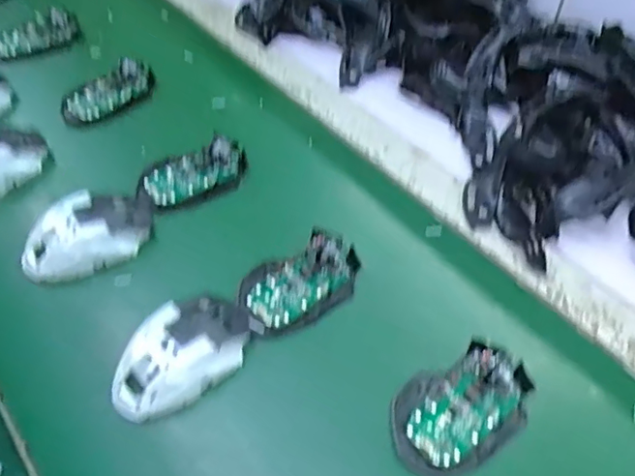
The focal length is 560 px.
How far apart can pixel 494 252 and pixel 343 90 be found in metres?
0.279

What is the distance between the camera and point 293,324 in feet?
1.500

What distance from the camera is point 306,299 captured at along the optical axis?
18.50 inches

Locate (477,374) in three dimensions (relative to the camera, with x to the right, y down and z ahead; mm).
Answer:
(122, 105, 420)

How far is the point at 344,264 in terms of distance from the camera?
0.493m

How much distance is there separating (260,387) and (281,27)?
0.500 metres

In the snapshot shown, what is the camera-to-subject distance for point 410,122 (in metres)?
0.632

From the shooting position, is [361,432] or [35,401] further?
[35,401]

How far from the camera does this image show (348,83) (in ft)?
2.215

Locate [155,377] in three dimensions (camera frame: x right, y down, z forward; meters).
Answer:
(-0.121, 0.104, 0.407)

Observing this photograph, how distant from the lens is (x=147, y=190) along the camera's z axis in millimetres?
545

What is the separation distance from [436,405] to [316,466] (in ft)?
0.326

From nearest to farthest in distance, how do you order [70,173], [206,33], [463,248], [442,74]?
[463,248]
[70,173]
[442,74]
[206,33]

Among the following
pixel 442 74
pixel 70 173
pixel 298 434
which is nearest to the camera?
pixel 298 434

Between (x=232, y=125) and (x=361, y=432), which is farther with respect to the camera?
(x=232, y=125)

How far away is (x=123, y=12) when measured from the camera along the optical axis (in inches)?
31.12

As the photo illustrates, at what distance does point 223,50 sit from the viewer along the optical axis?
28.37 inches

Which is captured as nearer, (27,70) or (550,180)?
(550,180)

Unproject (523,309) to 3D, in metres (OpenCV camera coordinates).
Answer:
(0.176, 0.062, 0.477)

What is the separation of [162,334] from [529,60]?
19.05 inches

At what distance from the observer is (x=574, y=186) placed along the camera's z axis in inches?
20.83

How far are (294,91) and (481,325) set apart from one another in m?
0.357

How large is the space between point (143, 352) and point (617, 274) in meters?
0.414
